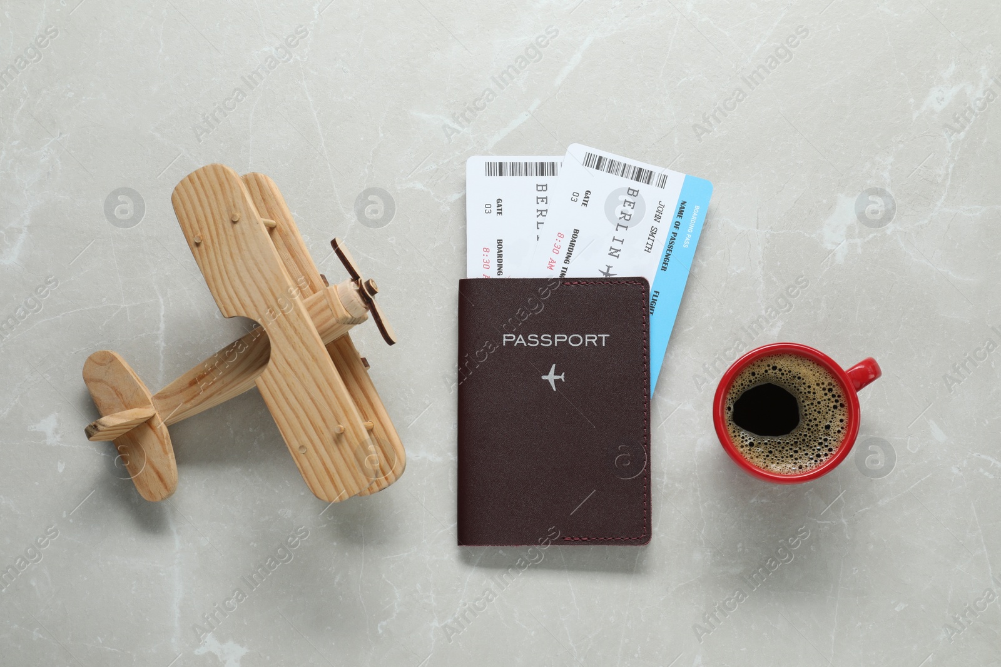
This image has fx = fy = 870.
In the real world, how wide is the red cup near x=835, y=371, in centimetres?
around 8.8 cm
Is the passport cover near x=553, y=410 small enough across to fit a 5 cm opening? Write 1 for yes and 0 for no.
0
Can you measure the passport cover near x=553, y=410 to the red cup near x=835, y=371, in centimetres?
around 14.5 cm
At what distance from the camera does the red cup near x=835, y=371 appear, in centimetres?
around 43.5 cm
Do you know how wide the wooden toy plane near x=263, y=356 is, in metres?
around 0.164 m
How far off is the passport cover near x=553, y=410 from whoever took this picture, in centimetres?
around 47.3 cm
